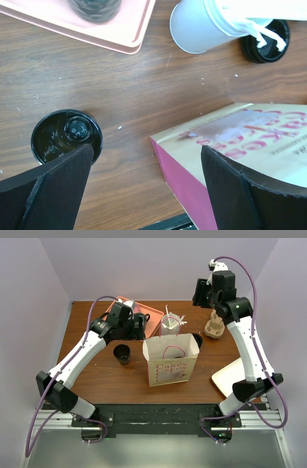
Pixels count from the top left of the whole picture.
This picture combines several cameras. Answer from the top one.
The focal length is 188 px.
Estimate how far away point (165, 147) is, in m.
0.292
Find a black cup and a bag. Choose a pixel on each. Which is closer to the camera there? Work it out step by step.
Black cup: pixel (64, 134), depth ≈ 32.3 cm
Bag: pixel (230, 144), depth ≈ 21.8 cm
Compare the depths: 21.8 < 32.3
Answer: bag
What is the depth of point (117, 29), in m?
0.323
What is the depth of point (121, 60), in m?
0.346
